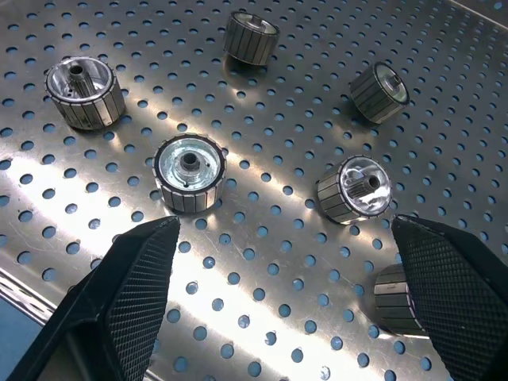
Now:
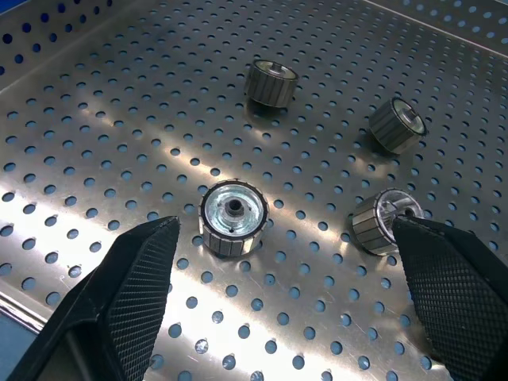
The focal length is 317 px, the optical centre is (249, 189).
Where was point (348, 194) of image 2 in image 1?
[319, 160]
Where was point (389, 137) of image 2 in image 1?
[368, 104]
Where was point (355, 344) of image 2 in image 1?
[305, 308]
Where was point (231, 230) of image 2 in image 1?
[186, 185]
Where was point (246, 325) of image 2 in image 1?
[195, 282]
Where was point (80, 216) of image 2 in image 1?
[36, 161]
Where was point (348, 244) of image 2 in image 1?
[312, 211]
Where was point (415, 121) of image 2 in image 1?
[398, 89]
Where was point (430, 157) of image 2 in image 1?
[412, 130]
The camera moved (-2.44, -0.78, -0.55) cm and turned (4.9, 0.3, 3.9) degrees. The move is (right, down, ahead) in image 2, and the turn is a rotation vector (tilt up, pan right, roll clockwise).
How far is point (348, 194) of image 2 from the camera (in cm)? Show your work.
Match in image 1: (319, 160)
Lens distortion: small
Without the rotation = (319, 160) rotated by (-4.9, -0.3, -3.9) degrees = (316, 183)
Shift in x = 316 - 348 = -32 px
Pixels from centre = 316 - 249 = 67 px
Depth = (focal length · move right - pixels from centre · move ahead) / shift = (317 · (-2.44) - 67 · (-0.55)) / (-32) = (-773.48 - (-36.85)) / (-32) = -736.63 / (-32) = 23.0 cm
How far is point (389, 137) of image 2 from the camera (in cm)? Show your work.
Match in image 1: (368, 104)
Lens distortion: small
Without the rotation = (368, 104) rotated by (-4.9, -0.3, -3.9) degrees = (359, 125)
Shift in x = 359 - 389 = -30 px
Pixels from centre = 359 - 249 = 110 px
Depth = (focal length · move right - pixels from centre · move ahead) / shift = (317 · (-2.44) - 110 · (-0.55)) / (-30) = (-773.48 - (-60.5)) / (-30) = -712.98 / (-30) = 23.8 cm
